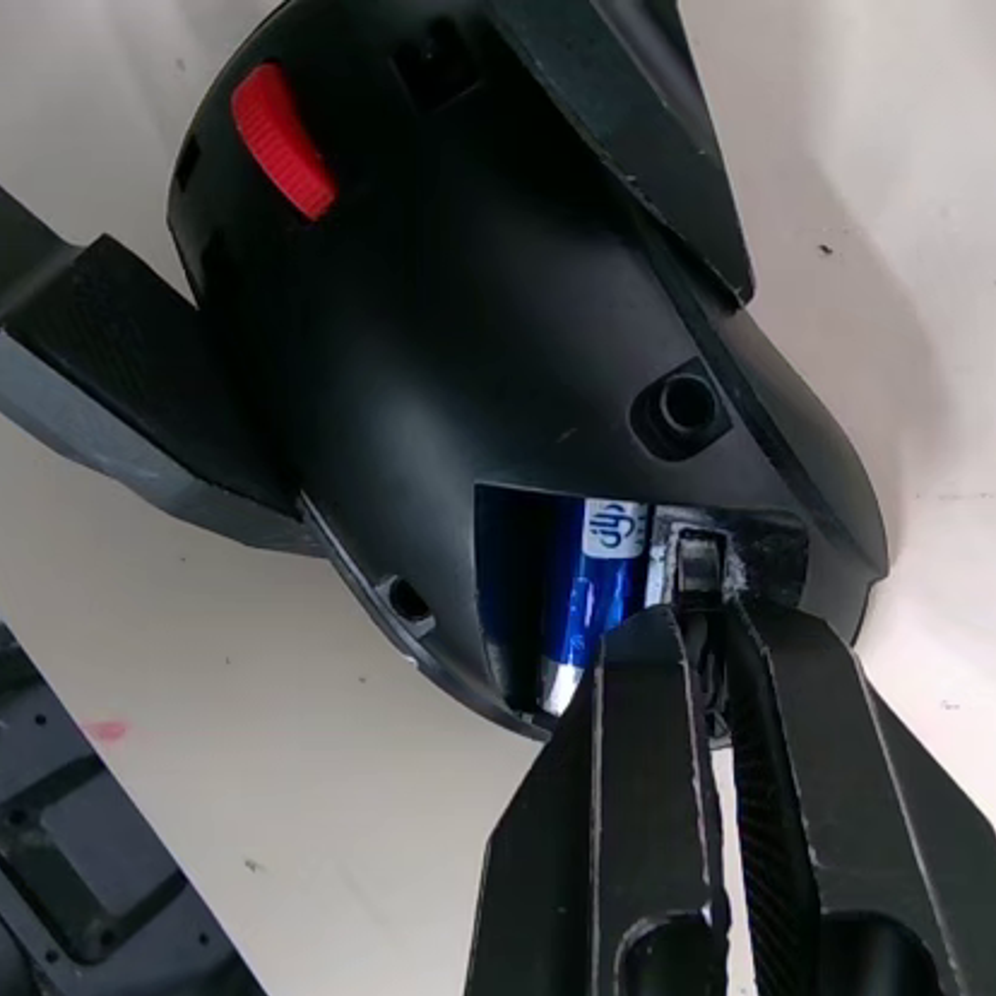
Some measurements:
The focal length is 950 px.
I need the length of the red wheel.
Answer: 1.7 centimetres
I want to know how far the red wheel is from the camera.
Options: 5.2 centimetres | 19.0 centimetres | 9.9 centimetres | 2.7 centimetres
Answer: 9.9 centimetres
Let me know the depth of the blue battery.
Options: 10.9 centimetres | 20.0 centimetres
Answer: 10.9 centimetres
